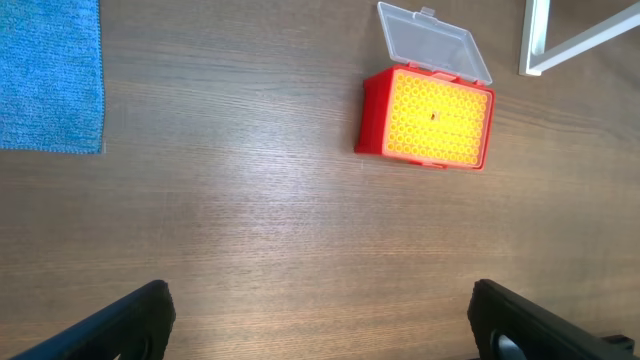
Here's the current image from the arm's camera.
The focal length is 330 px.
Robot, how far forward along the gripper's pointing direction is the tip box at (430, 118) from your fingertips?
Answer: 25.6 centimeters
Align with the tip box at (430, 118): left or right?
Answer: right
